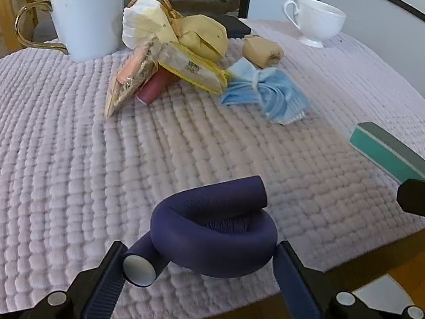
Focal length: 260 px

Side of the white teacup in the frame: right.
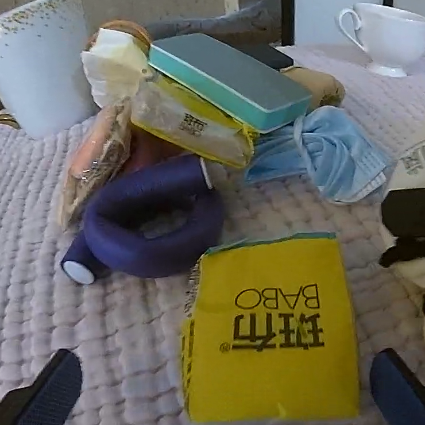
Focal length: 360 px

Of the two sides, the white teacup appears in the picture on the left.
